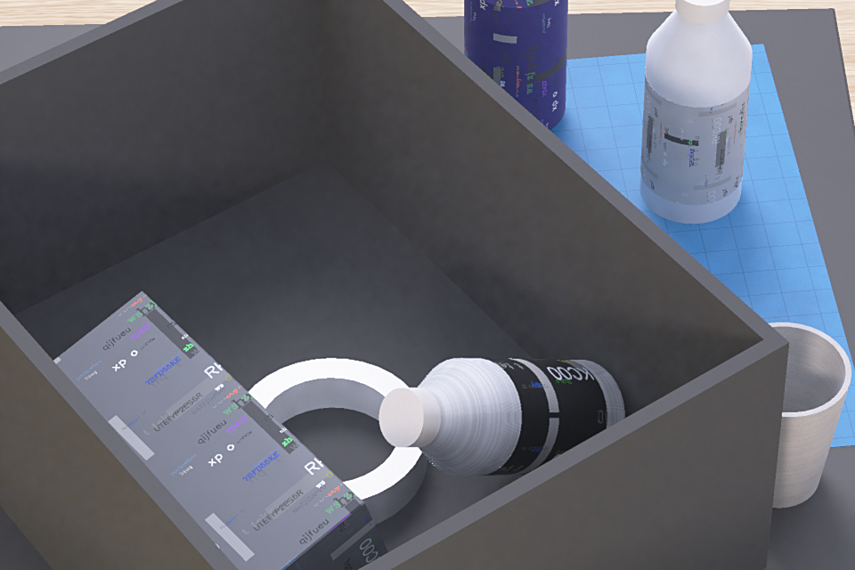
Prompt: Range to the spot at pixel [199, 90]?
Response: 171 cm

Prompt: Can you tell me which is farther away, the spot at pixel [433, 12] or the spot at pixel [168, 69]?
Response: the spot at pixel [433, 12]

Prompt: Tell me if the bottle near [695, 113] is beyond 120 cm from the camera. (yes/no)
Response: yes

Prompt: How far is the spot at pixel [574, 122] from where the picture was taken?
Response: 183 cm

